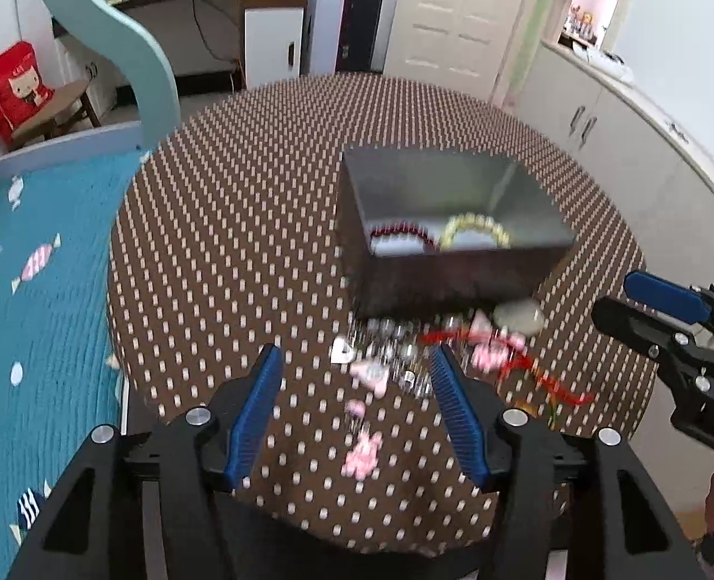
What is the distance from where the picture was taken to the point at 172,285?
208 mm

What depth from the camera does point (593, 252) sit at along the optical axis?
290mm

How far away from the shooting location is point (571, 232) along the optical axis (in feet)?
0.63

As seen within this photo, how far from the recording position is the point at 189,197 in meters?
0.26

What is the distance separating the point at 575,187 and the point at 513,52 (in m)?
2.18

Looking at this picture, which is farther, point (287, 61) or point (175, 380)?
point (287, 61)

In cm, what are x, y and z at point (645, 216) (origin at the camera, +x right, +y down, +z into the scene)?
(83.6, -19.3, 70.2)

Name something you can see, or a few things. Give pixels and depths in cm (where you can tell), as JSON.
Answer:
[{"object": "dark red bead bracelet", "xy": [400, 231]}, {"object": "pale green bead bracelet", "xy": [475, 231]}, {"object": "grey metal tin", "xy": [445, 275], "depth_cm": 18.5}, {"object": "jade pendant", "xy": [519, 316], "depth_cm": 22.2}]

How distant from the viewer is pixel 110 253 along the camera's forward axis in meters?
0.21

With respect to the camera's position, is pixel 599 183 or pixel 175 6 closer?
pixel 599 183

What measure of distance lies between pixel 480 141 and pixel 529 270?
250 millimetres

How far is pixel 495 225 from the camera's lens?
0.909 feet

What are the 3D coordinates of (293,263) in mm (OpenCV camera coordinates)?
(-44, -18, 233)

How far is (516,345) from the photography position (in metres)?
0.21

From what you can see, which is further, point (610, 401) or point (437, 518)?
point (610, 401)

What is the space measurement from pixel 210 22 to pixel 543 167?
2.12m

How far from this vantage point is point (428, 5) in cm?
147.5

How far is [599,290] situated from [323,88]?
16.45 inches
